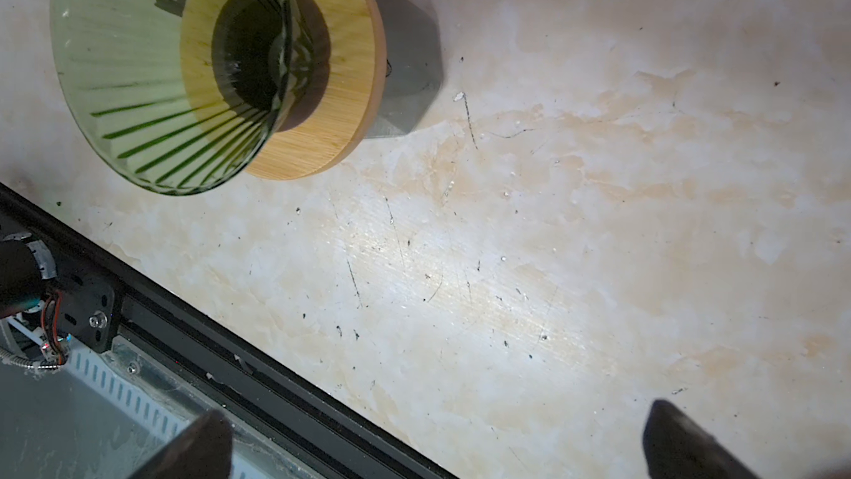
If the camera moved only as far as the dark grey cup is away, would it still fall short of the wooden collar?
No.
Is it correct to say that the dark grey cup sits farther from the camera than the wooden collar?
Yes.
